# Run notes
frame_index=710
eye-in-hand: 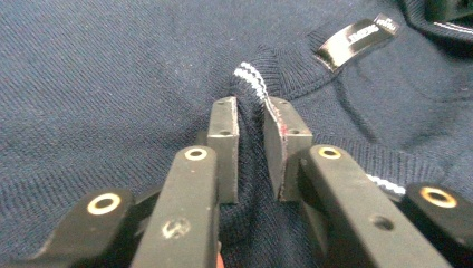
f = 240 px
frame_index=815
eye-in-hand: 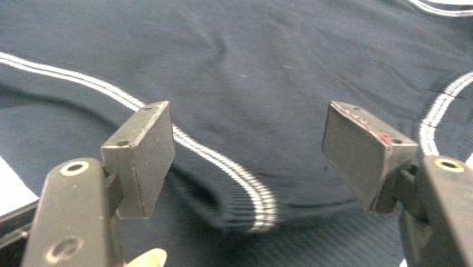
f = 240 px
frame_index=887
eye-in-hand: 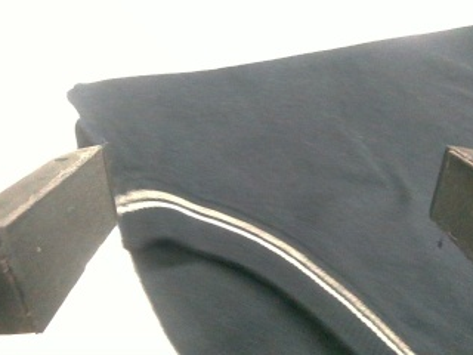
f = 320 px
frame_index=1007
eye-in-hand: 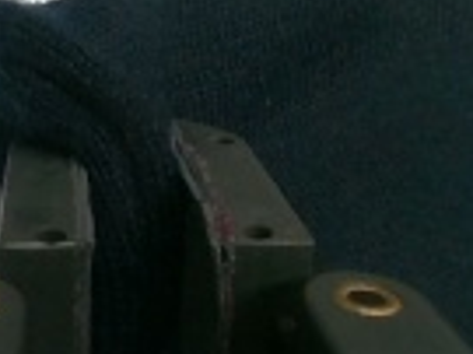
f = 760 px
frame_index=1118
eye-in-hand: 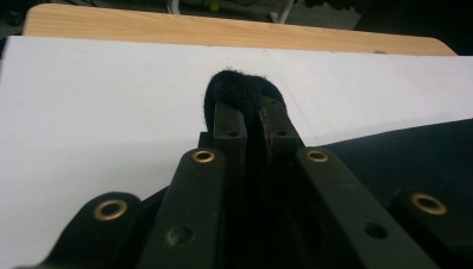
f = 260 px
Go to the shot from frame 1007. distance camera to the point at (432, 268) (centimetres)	12.5
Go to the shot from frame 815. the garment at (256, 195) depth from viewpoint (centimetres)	13.2
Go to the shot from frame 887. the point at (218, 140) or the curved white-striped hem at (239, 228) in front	curved white-striped hem at (239, 228)
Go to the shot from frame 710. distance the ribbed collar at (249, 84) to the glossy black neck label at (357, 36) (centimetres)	8.2
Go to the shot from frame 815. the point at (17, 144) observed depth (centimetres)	13.2
